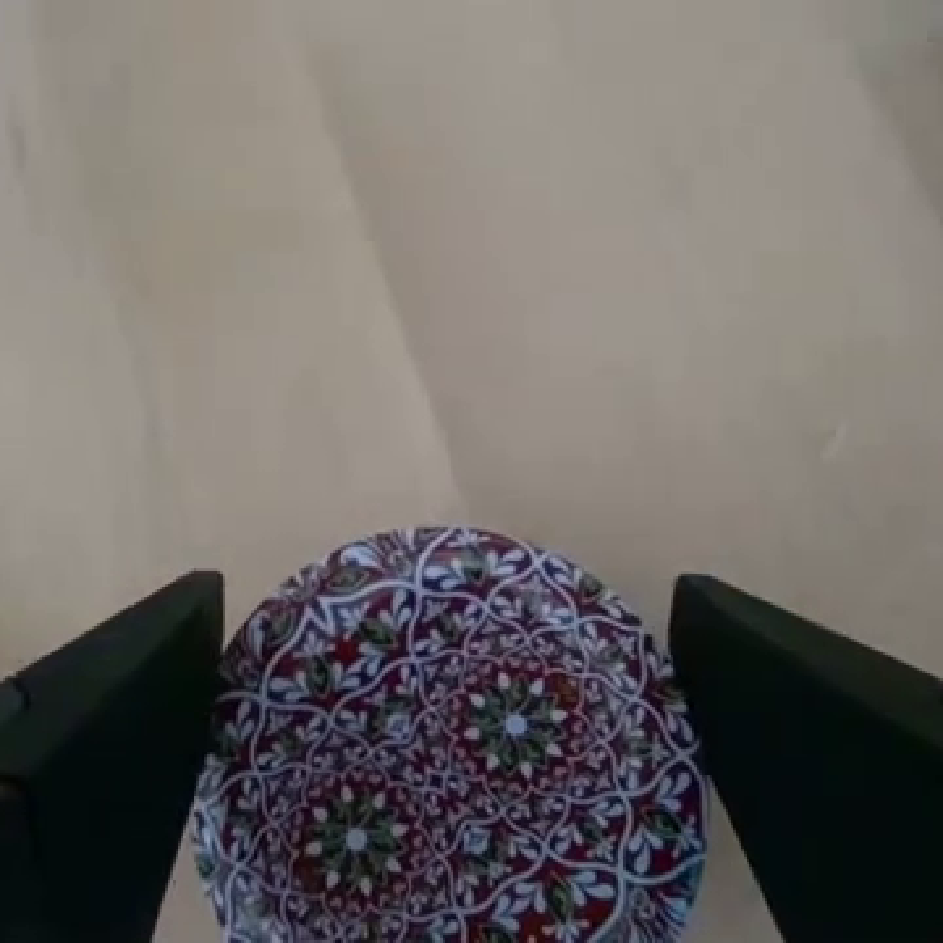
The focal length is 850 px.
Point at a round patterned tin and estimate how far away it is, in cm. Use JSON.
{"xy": [449, 795], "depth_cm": 9.3}
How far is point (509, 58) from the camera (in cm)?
15.7
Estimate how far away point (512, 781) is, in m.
0.093
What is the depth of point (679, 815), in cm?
9.2
